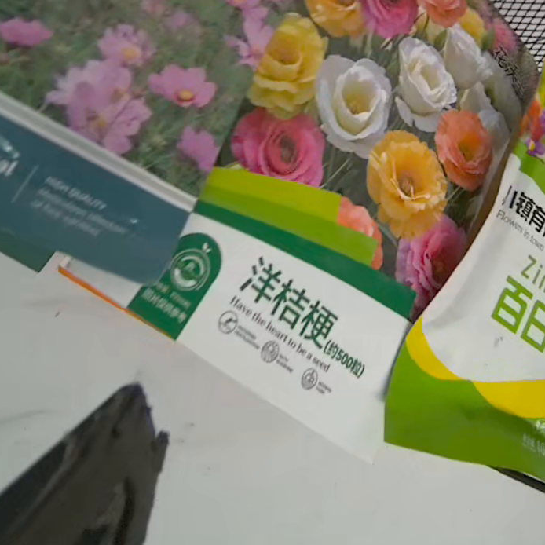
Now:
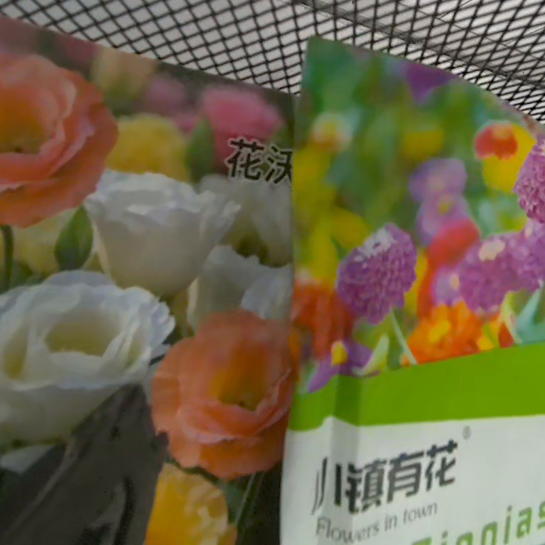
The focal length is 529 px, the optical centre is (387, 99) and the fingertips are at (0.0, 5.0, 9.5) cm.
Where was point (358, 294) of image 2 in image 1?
out of view
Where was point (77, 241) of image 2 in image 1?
[440, 40]
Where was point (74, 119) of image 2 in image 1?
out of view
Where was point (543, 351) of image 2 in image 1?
out of view
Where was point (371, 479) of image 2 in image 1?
[528, 205]
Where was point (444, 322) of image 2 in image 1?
out of view
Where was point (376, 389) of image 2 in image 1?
[540, 169]
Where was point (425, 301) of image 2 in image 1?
out of view
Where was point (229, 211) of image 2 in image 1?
[488, 72]
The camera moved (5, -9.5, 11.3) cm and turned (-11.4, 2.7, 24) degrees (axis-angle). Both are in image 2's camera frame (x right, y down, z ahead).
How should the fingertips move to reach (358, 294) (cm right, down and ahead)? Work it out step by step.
Match in image 1: out of view, so can't triangulate
Depth by eye ≈ 10.5 cm
Right of the camera ≈ -0.6 cm
Down from the camera ≈ 3.6 cm
From the fingertips = (right, down, depth) − fingertips = (-0.6, 3.6, 10.5) − (0.0, 5.0, 9.5) = (-0.6, -1.4, 1.0) cm
Would closing now pinch that exact spot? no
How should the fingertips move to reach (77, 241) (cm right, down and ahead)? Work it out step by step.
Match in image 1: (440, 40)
Lens distortion: small
With the camera's turn undone = (440, 40) rotated by (11.4, -2.7, -24) degrees = (365, -79)
Parallax in y = -79 − 241 = -320 px
Pixels from centre = -79 − 99 = -178 px
Depth = (focal length × move down − pixels from centre × move ahead) ÷ parallax = (529 × (-9.5) − (-178) × 11.3) ÷ (-320) = (-5025.5 − (-2011.4)) ÷ (-320) = -3014.1 ÷ (-320) = 9.4 cm
Right of the camera = (x − centre x) × depth ÷ focal length = (77 − 387) × 9.4 ÷ 529 = -5.5 cm
Down from the camera = (y − centre y) × depth ÷ focal length = (241 − 99) × 9.4 ÷ 529 = 2.5 cm
From the fingertips = (right, down, depth) − fingertips = (-5.5, 2.5, 9.4) − (0.0, 5.0, 9.5) = (-5.5, -2.5, -0.1) cm
Would closing now pinch that exact spot? no
